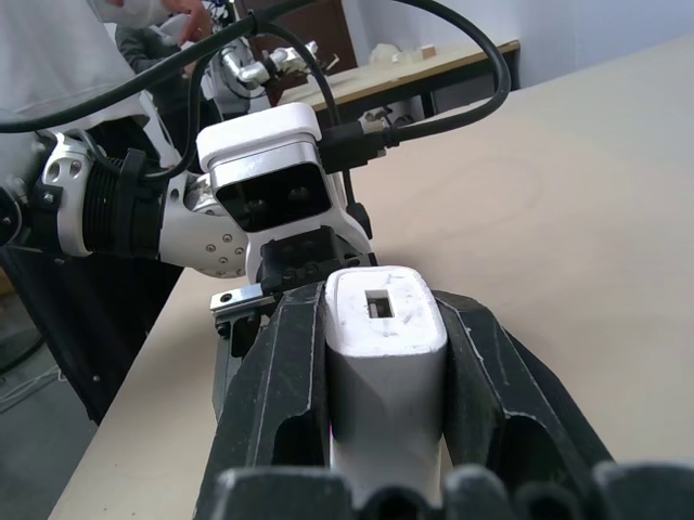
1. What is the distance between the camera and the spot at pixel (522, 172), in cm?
38.9
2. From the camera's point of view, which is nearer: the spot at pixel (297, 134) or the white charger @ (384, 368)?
white charger @ (384, 368)
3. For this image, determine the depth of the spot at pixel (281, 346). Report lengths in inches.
2.7
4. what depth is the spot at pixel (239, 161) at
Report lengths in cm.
14.8
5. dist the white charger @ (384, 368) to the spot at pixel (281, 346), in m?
0.018
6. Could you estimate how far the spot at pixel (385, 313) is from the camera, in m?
0.084
